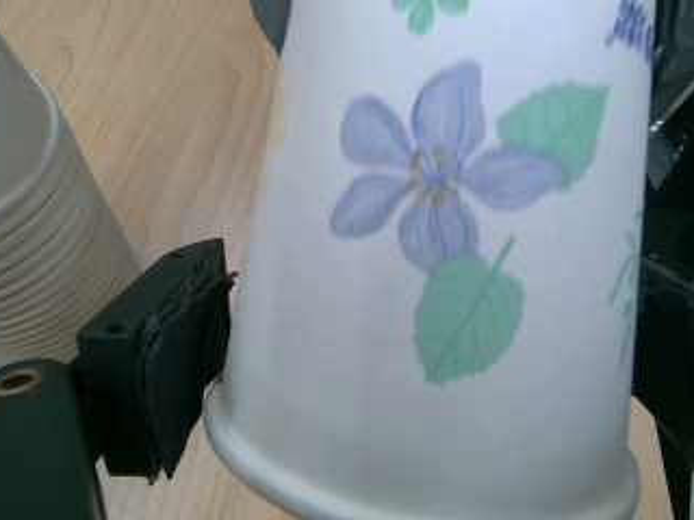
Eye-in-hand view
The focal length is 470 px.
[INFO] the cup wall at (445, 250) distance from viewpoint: 49 millimeters
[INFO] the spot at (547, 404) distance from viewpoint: 57 millimeters
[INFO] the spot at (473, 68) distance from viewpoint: 53 millimeters
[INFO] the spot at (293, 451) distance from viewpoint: 60 millimeters
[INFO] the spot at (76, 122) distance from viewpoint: 267 millimeters
